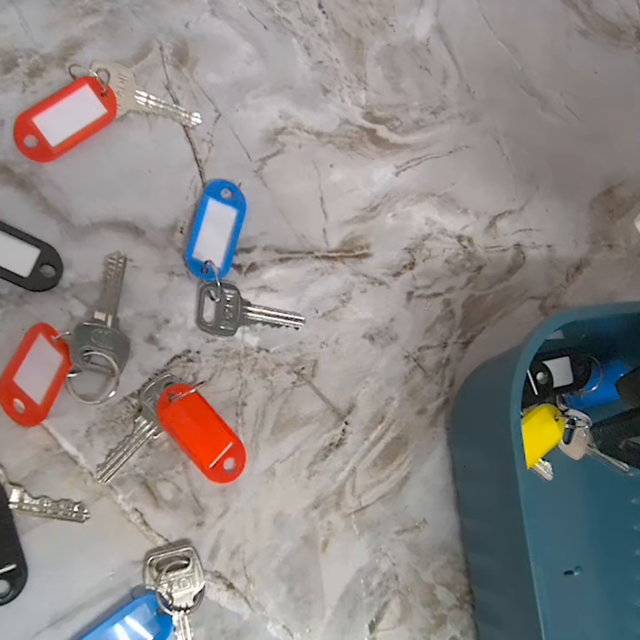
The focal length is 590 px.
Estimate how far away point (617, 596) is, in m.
0.326
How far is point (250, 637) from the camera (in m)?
0.262
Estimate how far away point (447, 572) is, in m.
0.298
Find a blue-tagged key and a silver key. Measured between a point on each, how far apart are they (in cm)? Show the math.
Blue-tagged key: pixel (219, 221), depth ≈ 27.8 cm
Silver key: pixel (96, 338), depth ≈ 25.3 cm
Difference in the image plane ≈ 7.3 cm
Depth difference = 27.8 − 25.3 = 2.5 cm
Straight-line distance = √(difference in the image plane² + depth difference²) = √(7.3² + 2.5²) = 7.7 cm
